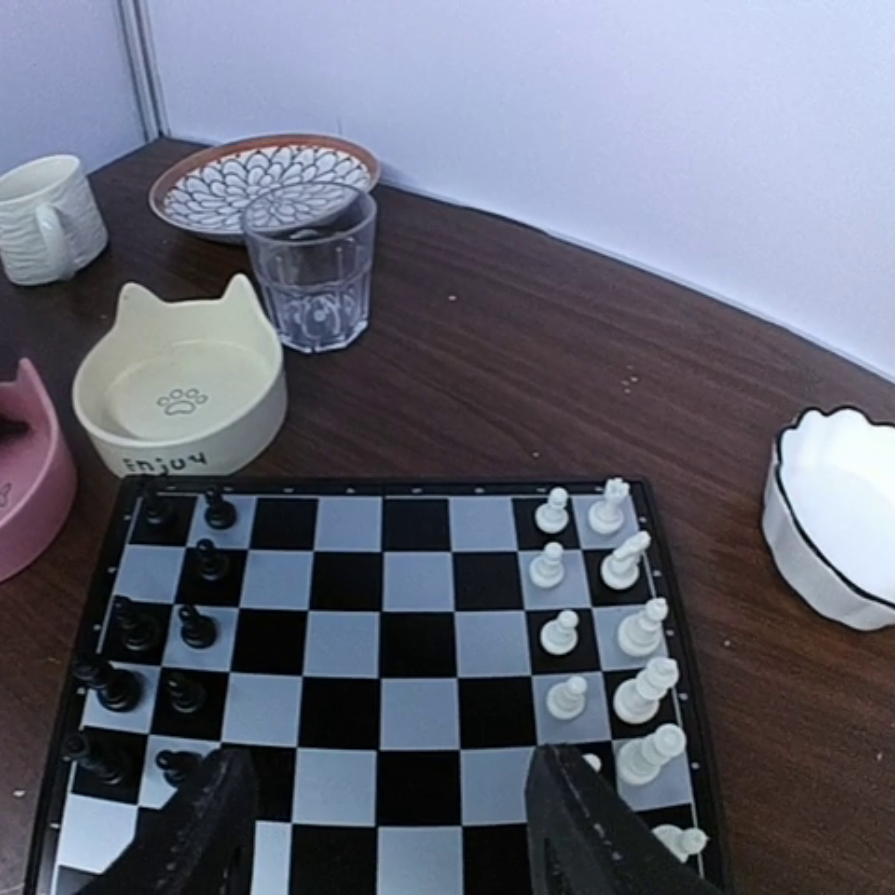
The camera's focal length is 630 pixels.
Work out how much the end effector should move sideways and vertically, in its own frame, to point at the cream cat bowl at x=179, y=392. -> 12.8 centimeters left, then 3.6 centimeters down
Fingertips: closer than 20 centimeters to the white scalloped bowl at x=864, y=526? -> No
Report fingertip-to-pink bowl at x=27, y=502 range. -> 26.7 centimeters
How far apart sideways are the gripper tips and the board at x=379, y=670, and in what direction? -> 0.3 centimeters left
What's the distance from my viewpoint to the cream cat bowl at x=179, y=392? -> 37.8 centimeters
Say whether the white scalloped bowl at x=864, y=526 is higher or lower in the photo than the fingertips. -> Higher
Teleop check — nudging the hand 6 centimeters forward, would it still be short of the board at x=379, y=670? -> Yes
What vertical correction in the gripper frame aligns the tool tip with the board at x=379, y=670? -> 10.2 centimeters down
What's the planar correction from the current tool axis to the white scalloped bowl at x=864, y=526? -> 28.6 centimeters right, then 8.0 centimeters down
